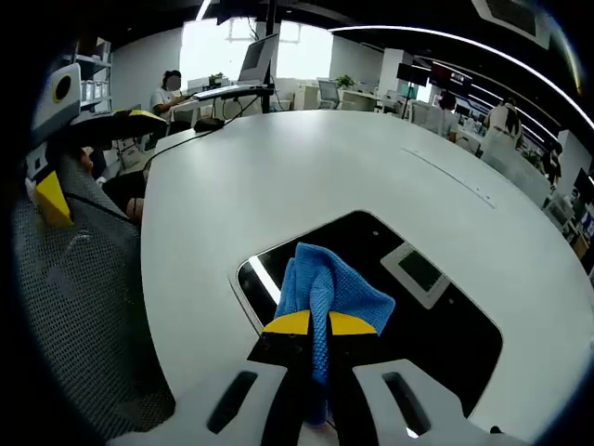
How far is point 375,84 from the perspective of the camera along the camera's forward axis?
502.1 cm

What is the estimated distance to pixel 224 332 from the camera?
0.367 feet

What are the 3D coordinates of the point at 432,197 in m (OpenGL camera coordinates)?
(0.207, 0.043, -0.273)

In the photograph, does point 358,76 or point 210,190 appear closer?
point 210,190

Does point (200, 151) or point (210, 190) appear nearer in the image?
point (210, 190)

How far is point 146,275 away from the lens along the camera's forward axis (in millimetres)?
132

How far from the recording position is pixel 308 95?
146.23 inches

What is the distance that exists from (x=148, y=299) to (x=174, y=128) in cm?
238.1

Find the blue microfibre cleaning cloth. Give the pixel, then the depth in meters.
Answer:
(327, 289), 0.119 meters

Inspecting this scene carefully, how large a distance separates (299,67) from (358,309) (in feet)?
18.384

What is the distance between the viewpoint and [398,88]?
442.0cm

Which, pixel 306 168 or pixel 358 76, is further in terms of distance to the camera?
pixel 358 76

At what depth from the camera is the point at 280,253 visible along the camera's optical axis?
165 mm

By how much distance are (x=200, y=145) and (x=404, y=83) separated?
6201 millimetres

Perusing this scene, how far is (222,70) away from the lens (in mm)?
2935

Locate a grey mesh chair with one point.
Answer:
(74, 307)

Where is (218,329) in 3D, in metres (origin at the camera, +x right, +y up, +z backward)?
(-0.064, -0.075, -0.113)

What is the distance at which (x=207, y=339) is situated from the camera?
10.5 centimetres

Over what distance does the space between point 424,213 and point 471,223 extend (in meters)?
0.100
